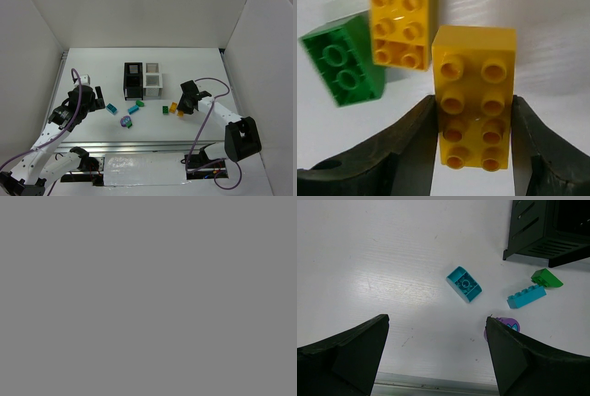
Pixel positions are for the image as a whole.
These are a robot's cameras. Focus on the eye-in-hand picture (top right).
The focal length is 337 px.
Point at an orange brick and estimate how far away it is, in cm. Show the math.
Pixel: (400, 8)
Edge pixels: (369, 9), (437, 9)
Apparent size = 437 - 369 = 68 px
Physical size: about 3.5 cm
Depth = focal length * physical size / apparent size = 337 * 3.5 / 68 = 17.3 cm
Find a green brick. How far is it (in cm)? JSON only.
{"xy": [343, 59], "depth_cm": 19.3}
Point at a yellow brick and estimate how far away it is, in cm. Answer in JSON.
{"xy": [475, 93], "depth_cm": 13.3}
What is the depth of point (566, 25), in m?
0.179
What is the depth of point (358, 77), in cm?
19.4
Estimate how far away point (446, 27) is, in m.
0.138
